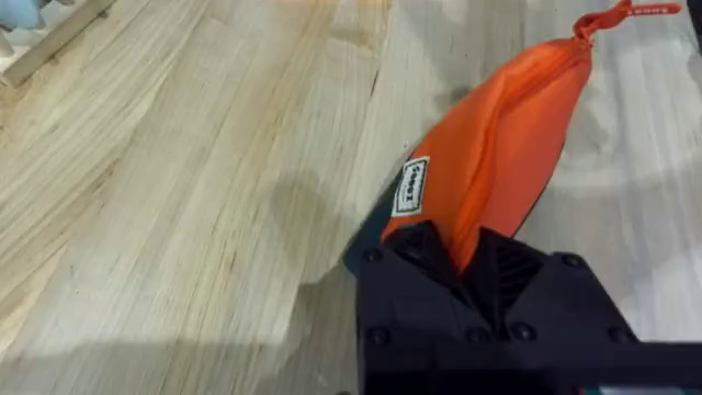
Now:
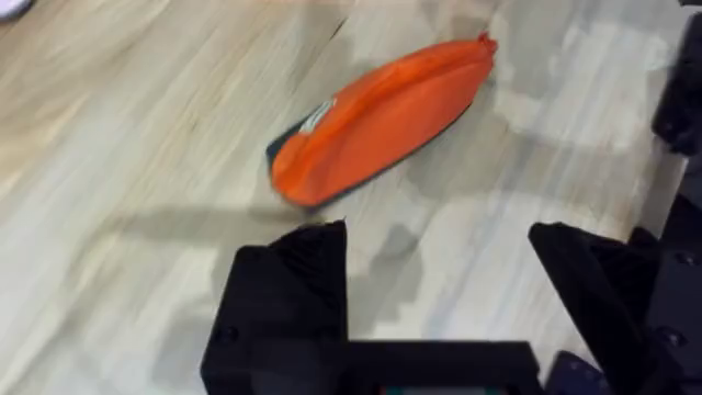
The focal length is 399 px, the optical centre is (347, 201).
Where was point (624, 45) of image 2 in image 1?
[649, 36]
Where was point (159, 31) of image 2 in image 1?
[147, 142]
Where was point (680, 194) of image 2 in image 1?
out of view
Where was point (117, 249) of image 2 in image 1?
out of view
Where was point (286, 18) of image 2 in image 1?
[309, 87]
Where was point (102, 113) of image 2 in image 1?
[84, 287]
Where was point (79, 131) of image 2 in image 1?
[50, 329]
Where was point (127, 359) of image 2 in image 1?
out of view
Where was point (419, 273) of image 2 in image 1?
hidden
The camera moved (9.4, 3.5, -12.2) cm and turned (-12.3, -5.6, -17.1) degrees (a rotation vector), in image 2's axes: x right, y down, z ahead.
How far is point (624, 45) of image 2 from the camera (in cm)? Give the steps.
In image 1: (649, 36)
Lens distortion: small
Corrected for the turn = (649, 36) rotated by (12.3, 5.6, 17.1) degrees = (809, 32)
Shift in x = 809 - 624 = 185 px
Pixels from centre = 809 - 347 = 462 px
Depth = (focal length * move right - pixels from centre * move ahead) / shift = (399 * 9.4 - 462 * (-12.2)) / 185 = (3750.6 - (-5636.4)) / 185 = 9387 / 185 = 50.7 cm
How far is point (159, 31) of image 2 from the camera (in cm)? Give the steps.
In image 1: (147, 142)
Lens distortion: small
Corrected for the turn = (147, 142) rotated by (12.3, 5.6, 17.1) degrees = (220, 2)
Shift in x = 220 - 159 = 61 px
Pixels from centre = 220 - 347 = -127 px
Depth = (focal length * move right - pixels from centre * move ahead) / shift = (399 * 9.4 - (-127) * (-12.2)) / 61 = (3750.6 - 1549.4) / 61 = 2201.2 / 61 = 36.1 cm
